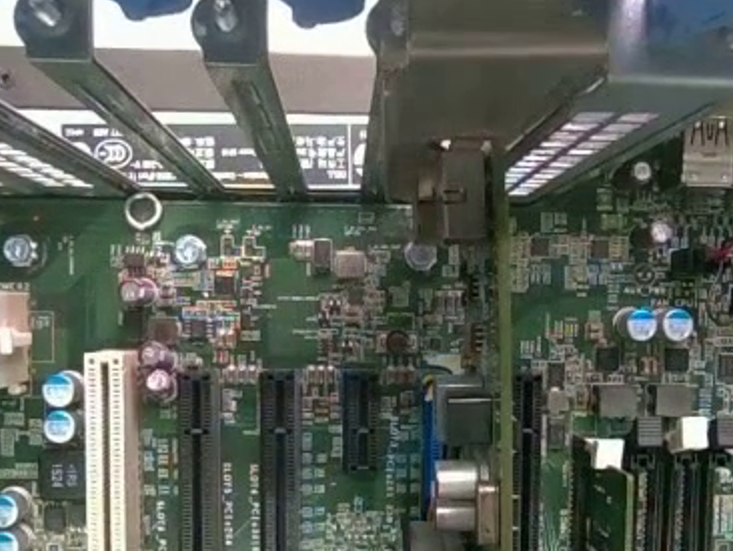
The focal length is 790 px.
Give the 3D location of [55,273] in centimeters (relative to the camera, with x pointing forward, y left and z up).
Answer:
(20.1, 7.8, 0.0)

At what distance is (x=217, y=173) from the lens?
17.5 cm

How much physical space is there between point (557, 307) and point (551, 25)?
0.385 ft

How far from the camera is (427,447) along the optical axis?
0.195 meters

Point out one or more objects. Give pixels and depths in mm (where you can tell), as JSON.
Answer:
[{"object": "gpu", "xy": [449, 533]}, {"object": "motherboard", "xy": [363, 303], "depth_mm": 203}]

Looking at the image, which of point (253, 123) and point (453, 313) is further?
point (453, 313)

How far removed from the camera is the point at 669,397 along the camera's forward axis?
7.85 inches

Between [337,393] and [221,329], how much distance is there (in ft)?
0.110

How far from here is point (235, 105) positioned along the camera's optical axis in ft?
0.383

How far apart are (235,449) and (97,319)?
0.048 metres

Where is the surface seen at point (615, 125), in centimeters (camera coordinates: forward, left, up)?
(11.8, -3.7, 2.2)

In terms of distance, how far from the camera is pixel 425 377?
0.660 ft

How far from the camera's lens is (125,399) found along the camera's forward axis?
188 mm

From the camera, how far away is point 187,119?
12.9 cm

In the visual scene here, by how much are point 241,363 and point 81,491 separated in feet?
0.167

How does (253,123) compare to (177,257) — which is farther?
(177,257)

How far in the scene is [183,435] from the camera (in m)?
0.196
